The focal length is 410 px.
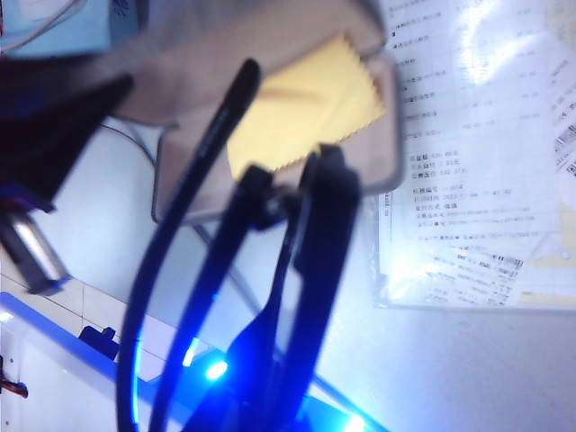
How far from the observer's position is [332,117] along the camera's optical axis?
202 mm

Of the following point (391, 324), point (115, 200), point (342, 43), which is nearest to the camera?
point (342, 43)

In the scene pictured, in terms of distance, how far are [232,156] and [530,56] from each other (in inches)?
6.41

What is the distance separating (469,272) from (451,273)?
10 millimetres

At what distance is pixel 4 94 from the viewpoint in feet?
0.663

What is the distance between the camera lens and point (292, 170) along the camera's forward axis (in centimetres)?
21.7

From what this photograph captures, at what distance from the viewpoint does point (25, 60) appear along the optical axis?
0.669ft

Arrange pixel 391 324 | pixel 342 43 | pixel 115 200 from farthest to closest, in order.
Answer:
pixel 115 200, pixel 391 324, pixel 342 43

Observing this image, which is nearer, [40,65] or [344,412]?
[40,65]

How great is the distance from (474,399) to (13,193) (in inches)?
11.25

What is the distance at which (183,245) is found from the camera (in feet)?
1.143

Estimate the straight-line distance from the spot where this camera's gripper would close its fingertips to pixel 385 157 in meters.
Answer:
0.129

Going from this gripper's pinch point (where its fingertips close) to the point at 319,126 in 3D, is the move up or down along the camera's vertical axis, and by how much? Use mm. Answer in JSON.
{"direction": "up", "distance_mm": 82}

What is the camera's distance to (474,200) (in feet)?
0.759

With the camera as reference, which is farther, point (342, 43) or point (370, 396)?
point (370, 396)

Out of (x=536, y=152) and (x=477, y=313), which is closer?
(x=536, y=152)

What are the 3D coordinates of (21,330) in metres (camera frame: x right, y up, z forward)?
(-0.311, -0.133, 0.469)

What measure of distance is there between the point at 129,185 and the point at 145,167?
0.087ft

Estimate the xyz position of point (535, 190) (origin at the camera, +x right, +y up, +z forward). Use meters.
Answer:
(0.127, 0.013, 0.217)

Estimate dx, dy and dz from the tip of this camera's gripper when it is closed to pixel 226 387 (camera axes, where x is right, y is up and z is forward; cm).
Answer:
(-0.5, 0.2, -1.1)

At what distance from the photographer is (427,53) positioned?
23.1cm

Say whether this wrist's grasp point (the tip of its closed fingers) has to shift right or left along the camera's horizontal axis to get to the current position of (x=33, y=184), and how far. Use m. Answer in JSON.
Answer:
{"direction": "left", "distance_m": 0.124}

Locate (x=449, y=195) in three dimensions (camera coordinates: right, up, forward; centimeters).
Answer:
(9.1, 1.1, 23.8)

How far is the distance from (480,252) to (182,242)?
231 mm

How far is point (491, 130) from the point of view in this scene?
221mm

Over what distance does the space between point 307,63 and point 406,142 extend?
81 mm

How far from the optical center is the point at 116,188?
37.4 cm
